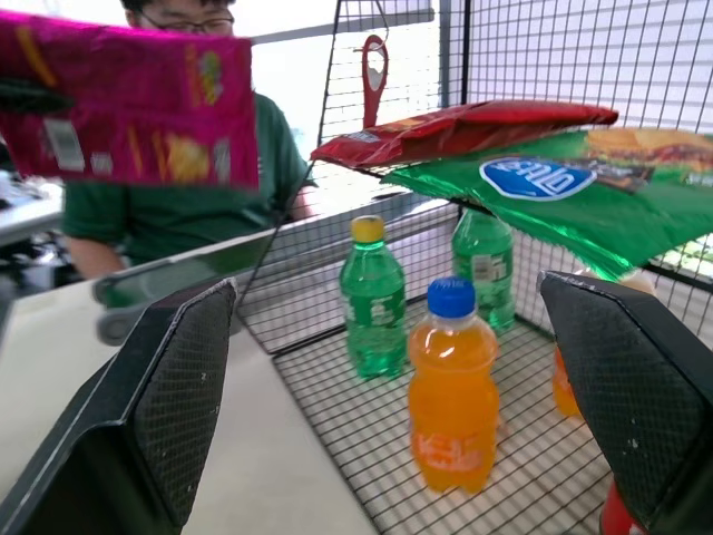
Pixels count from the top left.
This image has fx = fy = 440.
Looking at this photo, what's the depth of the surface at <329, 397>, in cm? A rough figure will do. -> About 41 cm.
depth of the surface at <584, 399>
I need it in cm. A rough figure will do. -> About 8 cm.
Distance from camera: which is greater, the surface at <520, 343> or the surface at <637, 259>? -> The surface at <520, 343>.
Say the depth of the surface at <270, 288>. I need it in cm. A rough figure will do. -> About 55 cm.
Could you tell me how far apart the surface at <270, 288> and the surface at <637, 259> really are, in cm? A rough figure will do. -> About 45 cm.
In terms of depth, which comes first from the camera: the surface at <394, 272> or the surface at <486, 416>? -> The surface at <486, 416>.
